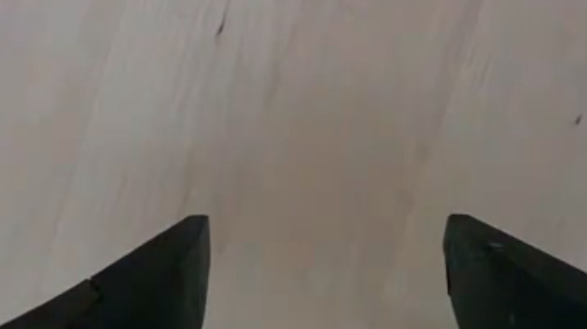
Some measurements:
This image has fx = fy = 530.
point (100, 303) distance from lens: 6.7cm
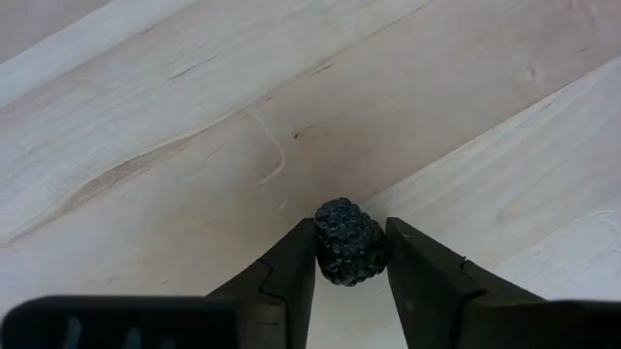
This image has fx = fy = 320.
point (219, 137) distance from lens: 9.6cm
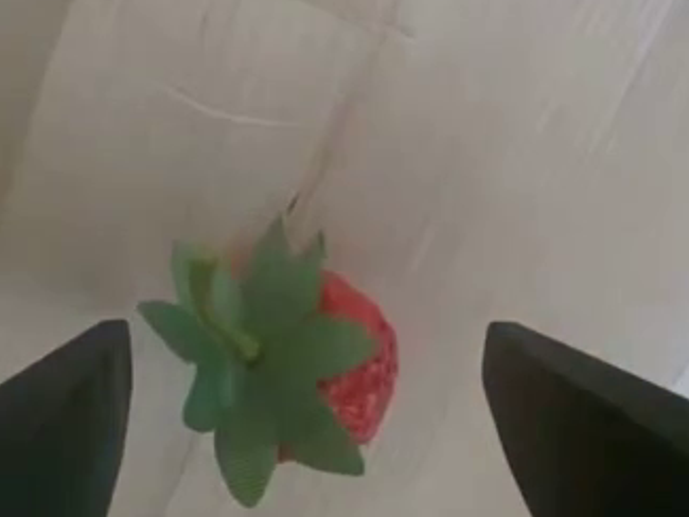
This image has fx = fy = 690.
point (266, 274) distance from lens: 10.4cm
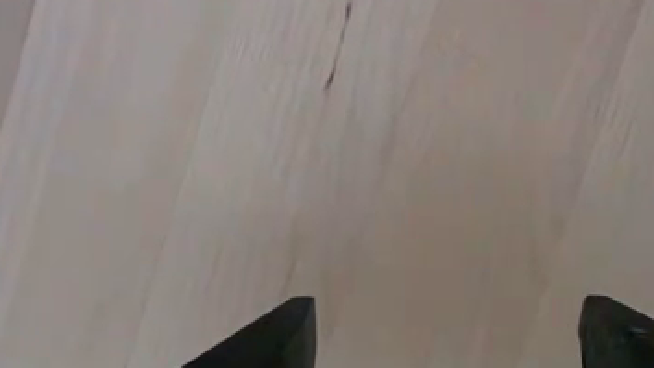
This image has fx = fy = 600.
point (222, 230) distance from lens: 15.1cm
